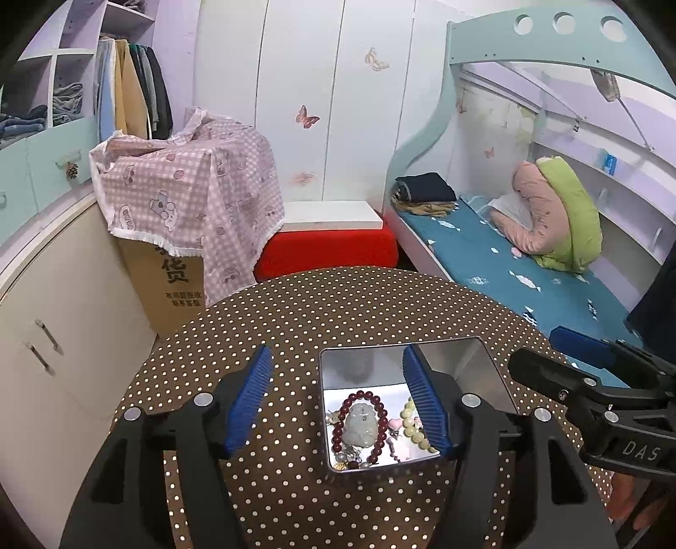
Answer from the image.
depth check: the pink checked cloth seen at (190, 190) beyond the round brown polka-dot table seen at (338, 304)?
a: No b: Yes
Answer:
b
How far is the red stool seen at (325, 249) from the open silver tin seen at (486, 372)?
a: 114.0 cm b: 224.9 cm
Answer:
a
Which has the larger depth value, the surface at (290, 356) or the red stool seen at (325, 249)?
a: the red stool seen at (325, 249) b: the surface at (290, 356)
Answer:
a
